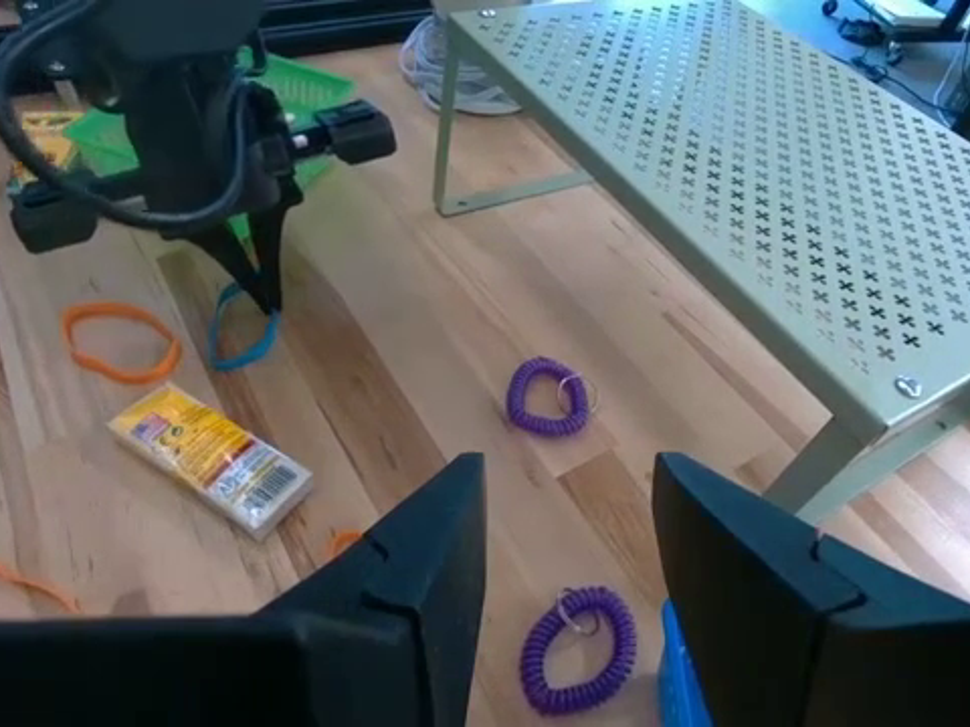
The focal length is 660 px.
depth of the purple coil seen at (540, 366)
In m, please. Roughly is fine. 0.38m
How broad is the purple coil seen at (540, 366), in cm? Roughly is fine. 5cm
